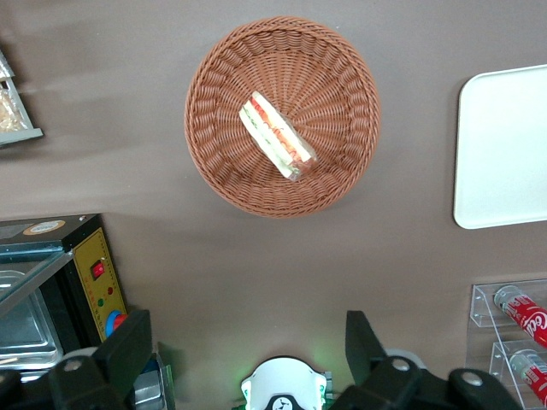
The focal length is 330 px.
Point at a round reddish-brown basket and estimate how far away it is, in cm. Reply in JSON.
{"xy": [218, 175], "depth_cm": 54.0}
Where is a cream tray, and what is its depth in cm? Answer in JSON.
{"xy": [504, 154], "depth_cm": 56.2}
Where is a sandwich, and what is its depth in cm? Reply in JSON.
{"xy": [278, 137], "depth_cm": 46.1}
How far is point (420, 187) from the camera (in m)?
0.58
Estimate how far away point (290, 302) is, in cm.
66.9
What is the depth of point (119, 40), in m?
0.51
